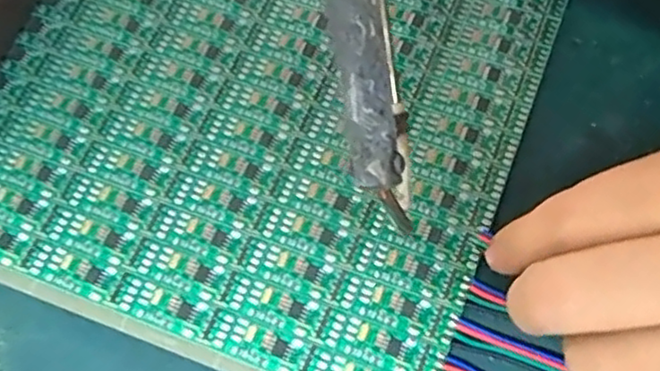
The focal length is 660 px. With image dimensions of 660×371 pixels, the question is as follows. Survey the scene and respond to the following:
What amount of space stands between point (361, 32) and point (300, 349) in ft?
0.328

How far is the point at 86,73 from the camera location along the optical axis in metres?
0.250

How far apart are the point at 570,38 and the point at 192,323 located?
0.159 metres

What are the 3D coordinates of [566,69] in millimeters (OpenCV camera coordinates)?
(83, -41, 220)

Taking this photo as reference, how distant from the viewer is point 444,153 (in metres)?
0.217

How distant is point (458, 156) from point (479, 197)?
0.016 m

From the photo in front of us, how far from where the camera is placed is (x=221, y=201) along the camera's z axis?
0.744ft

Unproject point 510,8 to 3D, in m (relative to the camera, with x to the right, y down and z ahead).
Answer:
(0.066, -0.064, 0.229)

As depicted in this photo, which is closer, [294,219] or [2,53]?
[294,219]

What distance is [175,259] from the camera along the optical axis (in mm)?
224

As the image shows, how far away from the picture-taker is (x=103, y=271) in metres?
0.227

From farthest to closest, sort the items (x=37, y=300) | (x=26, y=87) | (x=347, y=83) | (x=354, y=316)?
(x=26, y=87) > (x=37, y=300) > (x=354, y=316) > (x=347, y=83)

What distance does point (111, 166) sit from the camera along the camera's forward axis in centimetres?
23.8

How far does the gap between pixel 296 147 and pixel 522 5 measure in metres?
0.096

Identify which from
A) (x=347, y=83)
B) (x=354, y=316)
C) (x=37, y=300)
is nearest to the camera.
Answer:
(x=347, y=83)

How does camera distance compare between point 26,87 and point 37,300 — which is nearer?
point 37,300

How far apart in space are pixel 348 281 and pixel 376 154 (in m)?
0.057

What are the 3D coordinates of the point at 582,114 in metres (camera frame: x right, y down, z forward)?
(0.087, -0.024, 0.215)

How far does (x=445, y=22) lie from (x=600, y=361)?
13.2cm

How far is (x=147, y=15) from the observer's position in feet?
0.831

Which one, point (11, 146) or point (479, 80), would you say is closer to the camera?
point (479, 80)

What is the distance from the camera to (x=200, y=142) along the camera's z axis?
23.5 cm

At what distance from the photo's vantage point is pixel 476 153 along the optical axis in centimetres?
21.4
